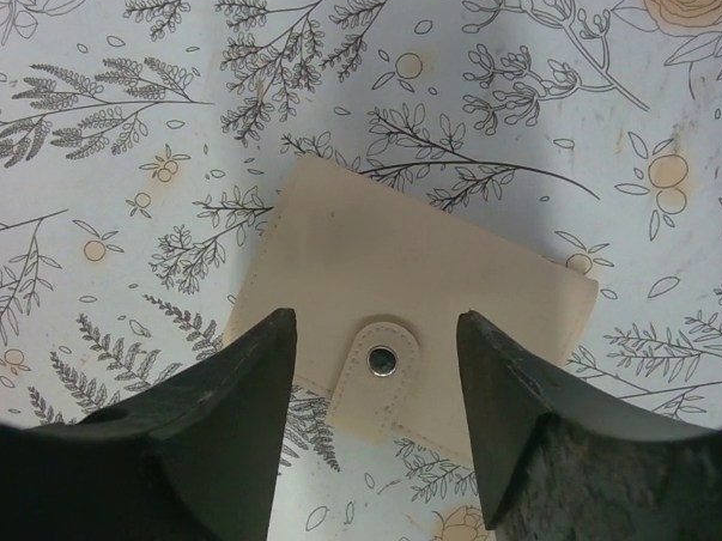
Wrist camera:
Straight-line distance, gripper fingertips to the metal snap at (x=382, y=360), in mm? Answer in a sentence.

Measured from the fingertips, the metal snap at (x=382, y=360) is 23 mm away.

